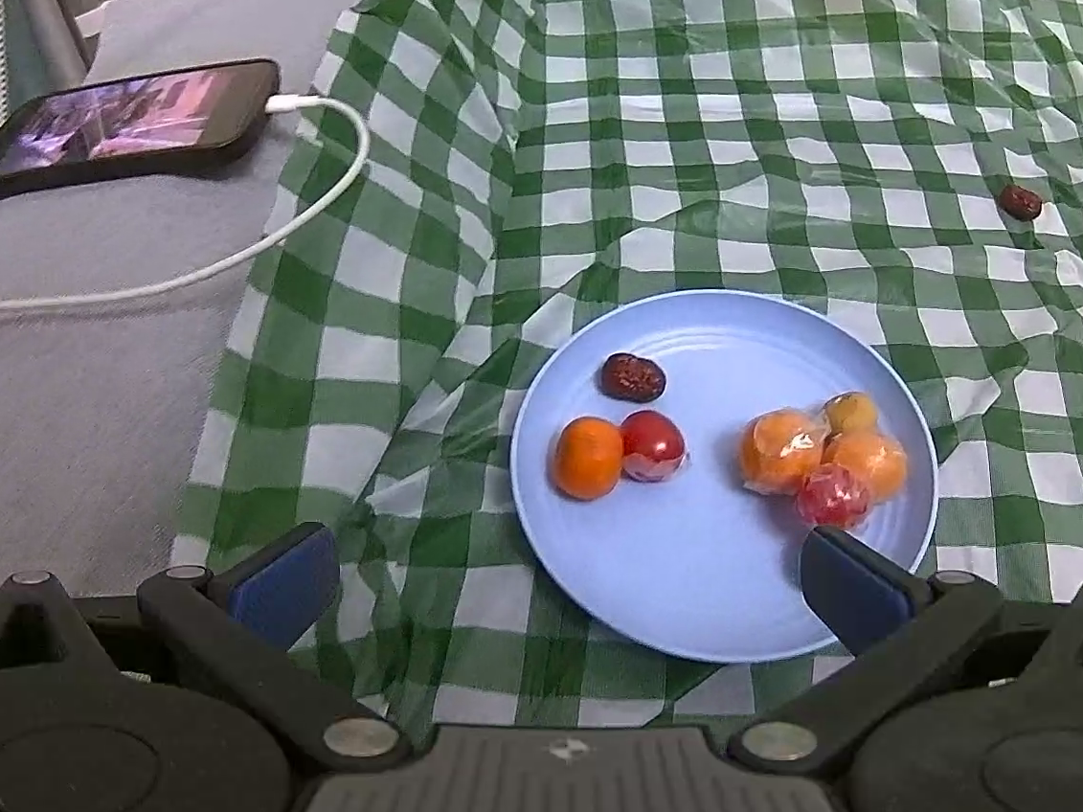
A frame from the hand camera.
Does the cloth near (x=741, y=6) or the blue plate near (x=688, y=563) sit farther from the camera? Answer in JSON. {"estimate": "cloth"}
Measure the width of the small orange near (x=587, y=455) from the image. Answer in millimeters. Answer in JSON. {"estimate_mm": 30}
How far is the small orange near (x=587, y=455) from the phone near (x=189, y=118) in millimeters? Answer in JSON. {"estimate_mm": 232}
